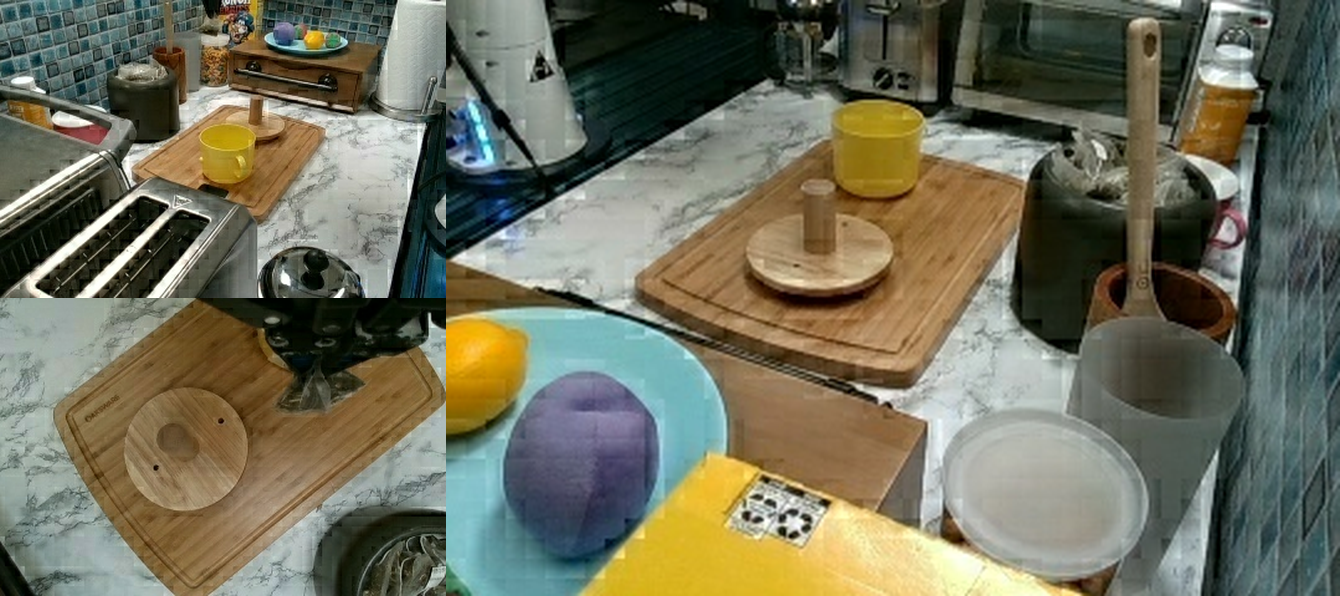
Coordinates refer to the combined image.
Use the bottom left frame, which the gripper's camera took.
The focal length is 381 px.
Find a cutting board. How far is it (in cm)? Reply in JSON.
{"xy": [129, 366], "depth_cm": 48.6}
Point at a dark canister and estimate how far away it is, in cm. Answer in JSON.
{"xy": [347, 545], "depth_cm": 34.5}
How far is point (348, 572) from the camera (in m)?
0.33
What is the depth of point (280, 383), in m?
0.47
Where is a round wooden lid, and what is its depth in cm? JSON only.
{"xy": [186, 449], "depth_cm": 38.2}
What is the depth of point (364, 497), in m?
0.46
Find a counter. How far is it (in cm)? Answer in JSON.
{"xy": [25, 340], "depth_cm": 51.9}
